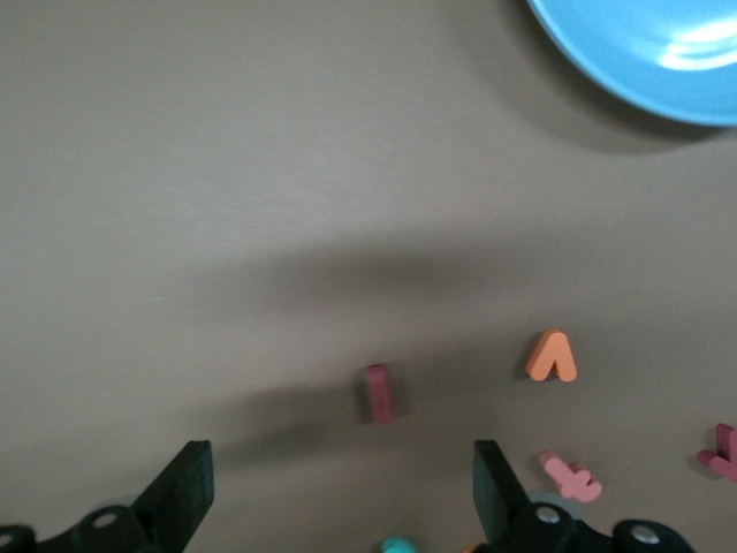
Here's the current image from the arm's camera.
Depth estimate for point (x=245, y=416), please. Report lengths in inches. Roughly is fine. Number only. -> 8
How far into the scene is point (x=544, y=133), counting from the camera, in inches? Roughly is fine. Number only. -> 8
how far is it point (x=143, y=377) to point (x=701, y=461)
Report lengths in inches. Roughly is fine. Number only. -> 11
So how far away from us is point (x=701, y=461) in this picture, in inches? Roughly is fine. Number only. -> 9
How far away does point (x=674, y=293) sit from the point where this was shot, in inches? Roughly is fine. Number only. -> 9
Quick one: depth of point (x=143, y=377), in inches? Roughly is fine. Number only. -> 8
Please report the distance between the lens and point (x=351, y=448). Report lengths in inches. Roughly is fine. Number only. -> 9
the depth at point (x=701, y=441), in inches? Roughly is fine. Number only. -> 9
